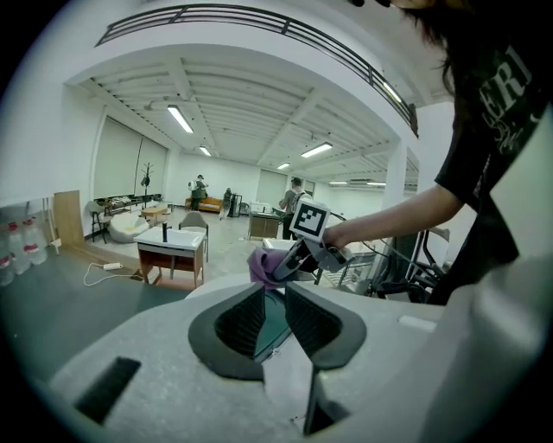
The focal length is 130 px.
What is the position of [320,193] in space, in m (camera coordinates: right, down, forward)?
(1.675, -0.956, 4.756)

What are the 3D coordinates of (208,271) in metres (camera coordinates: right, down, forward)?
(-1.044, 0.809, 1.789)

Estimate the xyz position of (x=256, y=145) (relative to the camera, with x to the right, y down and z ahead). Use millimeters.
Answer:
(-679, -2398, 3946)

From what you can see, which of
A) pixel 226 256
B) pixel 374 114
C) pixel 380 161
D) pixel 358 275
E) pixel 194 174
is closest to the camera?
pixel 374 114

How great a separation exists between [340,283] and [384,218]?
1.917 meters

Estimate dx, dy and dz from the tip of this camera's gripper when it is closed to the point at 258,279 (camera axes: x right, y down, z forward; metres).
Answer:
(-0.050, 0.088, 0.178)

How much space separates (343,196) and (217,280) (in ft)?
17.148

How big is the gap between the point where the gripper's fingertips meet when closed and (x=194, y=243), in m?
1.219

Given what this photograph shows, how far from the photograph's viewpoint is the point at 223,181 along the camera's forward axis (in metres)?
4.626

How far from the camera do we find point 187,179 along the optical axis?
4.331m

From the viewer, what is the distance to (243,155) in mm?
4440

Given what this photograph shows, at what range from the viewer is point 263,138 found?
3339mm

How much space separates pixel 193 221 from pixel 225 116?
239.3cm

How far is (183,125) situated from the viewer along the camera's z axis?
2107 millimetres

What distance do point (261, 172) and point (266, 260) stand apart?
4861 millimetres

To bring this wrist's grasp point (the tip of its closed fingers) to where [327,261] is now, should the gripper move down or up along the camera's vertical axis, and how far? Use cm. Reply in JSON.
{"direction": "down", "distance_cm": 3.6}

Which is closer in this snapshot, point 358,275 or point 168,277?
point 168,277

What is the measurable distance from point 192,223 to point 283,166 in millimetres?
3595

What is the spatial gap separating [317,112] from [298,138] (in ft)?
3.998

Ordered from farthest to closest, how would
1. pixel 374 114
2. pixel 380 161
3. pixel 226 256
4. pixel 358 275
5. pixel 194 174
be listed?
pixel 194 174, pixel 380 161, pixel 226 256, pixel 358 275, pixel 374 114

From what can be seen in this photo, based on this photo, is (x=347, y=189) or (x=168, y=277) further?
(x=347, y=189)

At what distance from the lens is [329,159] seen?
3.792 meters

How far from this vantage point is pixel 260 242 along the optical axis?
3.386 metres

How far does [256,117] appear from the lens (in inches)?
92.27

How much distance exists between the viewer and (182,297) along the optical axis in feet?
3.038

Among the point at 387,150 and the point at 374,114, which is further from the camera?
the point at 387,150

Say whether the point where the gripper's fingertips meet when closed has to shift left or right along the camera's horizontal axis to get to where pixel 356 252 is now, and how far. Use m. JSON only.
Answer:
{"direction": "right", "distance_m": 1.059}
